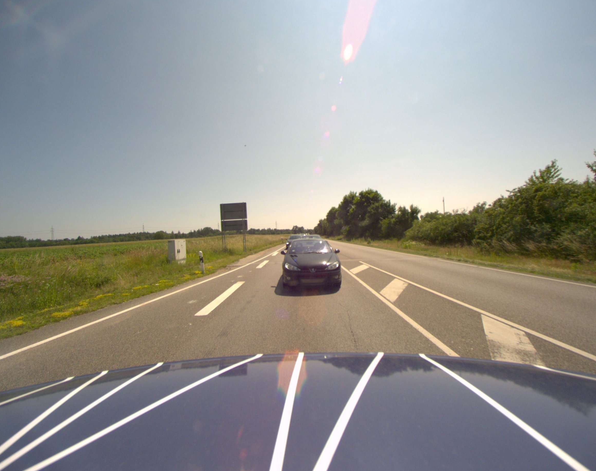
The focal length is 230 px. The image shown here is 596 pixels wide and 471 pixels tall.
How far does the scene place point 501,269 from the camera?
29.8ft

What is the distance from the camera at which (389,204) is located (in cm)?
3786

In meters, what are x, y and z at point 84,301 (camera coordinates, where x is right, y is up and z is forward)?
(-6.27, -1.93, 7.02)

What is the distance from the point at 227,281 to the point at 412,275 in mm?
6881

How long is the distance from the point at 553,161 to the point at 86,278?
3270 cm

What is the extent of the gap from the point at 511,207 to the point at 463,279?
10.3m

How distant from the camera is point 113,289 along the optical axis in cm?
830

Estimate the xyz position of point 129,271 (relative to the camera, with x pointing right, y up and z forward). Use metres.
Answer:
(-7.69, -1.64, 10.94)

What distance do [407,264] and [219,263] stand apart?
10719mm

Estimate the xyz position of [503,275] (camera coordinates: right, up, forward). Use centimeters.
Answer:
(719, -140, 807)

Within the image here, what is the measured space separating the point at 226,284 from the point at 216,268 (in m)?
4.59

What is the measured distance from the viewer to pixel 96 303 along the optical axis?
656cm

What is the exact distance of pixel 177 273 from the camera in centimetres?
1088

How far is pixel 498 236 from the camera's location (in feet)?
44.9

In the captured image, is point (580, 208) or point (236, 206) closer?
point (580, 208)

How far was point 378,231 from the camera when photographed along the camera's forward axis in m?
37.2

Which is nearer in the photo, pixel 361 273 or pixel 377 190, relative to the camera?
pixel 361 273

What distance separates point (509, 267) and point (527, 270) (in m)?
0.91

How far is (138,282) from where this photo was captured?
29.2 feet

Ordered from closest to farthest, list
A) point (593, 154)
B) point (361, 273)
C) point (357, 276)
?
point (357, 276)
point (361, 273)
point (593, 154)

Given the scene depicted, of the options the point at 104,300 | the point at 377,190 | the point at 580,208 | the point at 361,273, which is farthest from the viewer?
the point at 377,190

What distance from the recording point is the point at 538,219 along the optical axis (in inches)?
501

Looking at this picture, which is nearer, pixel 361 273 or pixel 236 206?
pixel 361 273
